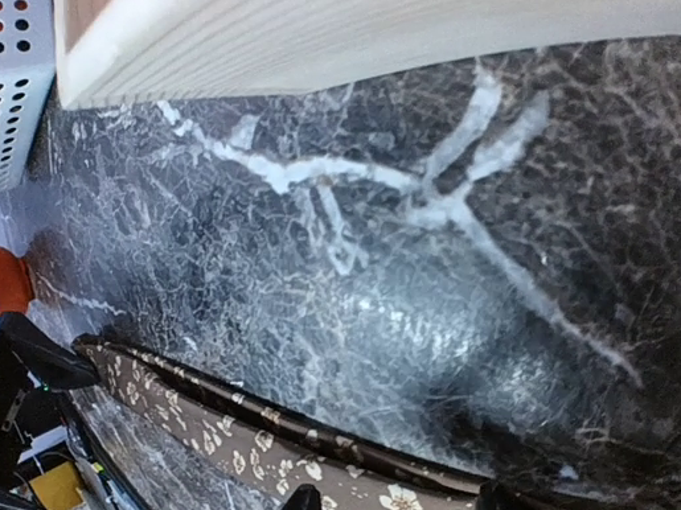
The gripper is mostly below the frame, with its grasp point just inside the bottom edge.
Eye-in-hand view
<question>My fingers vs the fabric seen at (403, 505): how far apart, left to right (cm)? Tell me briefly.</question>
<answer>From here, 0.1 cm to the right.</answer>
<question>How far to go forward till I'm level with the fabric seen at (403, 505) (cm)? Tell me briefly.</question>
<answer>Estimated 0.7 cm.</answer>
